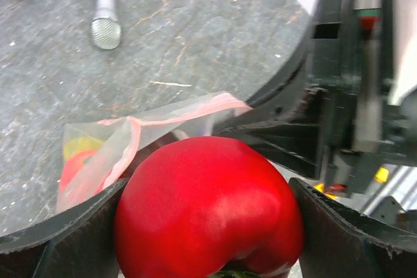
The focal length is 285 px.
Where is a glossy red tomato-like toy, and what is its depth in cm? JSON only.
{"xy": [208, 209], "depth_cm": 9.3}
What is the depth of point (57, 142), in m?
0.414
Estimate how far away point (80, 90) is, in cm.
44.5
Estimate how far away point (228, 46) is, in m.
0.546
